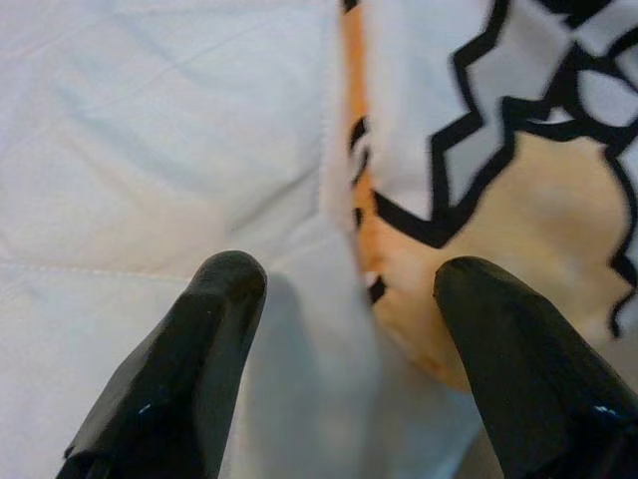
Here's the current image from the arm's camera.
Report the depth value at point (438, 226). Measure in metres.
0.113 metres
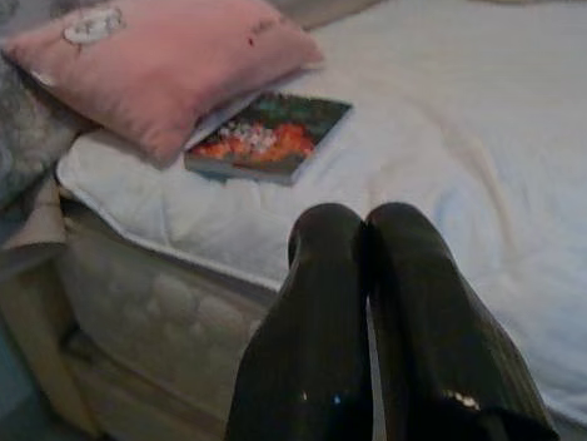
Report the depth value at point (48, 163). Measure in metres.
0.663 metres
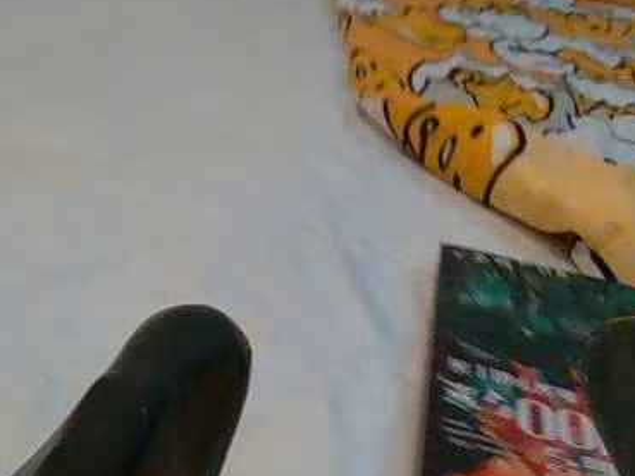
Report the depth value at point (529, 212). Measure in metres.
0.469 metres
